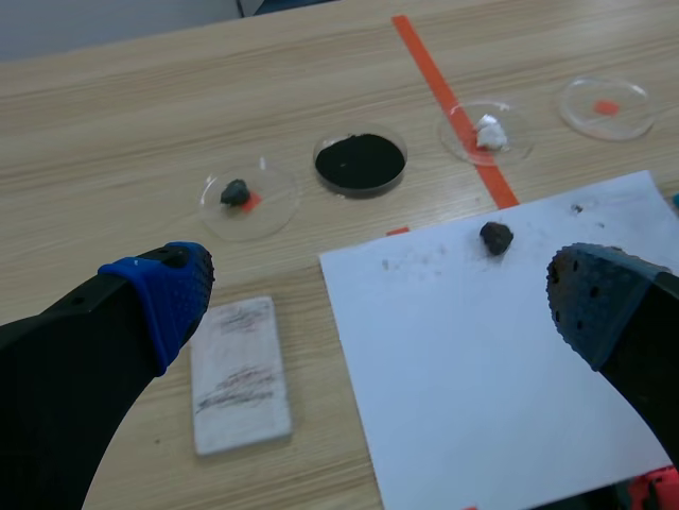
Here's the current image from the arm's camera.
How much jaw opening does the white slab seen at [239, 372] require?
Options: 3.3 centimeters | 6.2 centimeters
6.2 centimeters
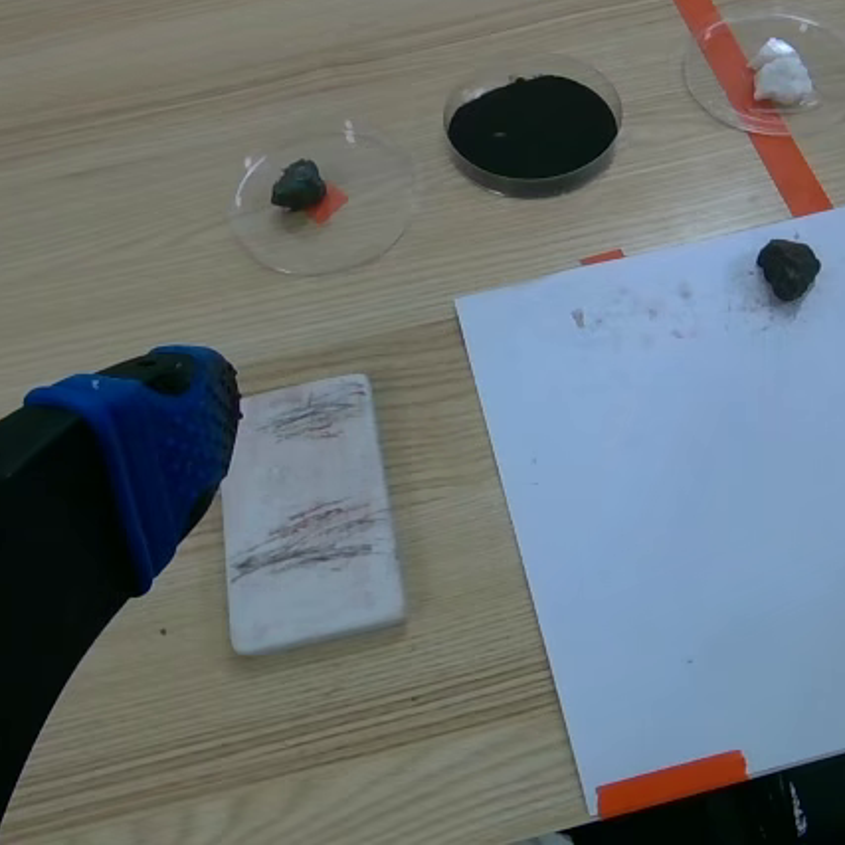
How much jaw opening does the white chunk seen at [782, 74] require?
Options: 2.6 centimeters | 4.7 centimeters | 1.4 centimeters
2.6 centimeters
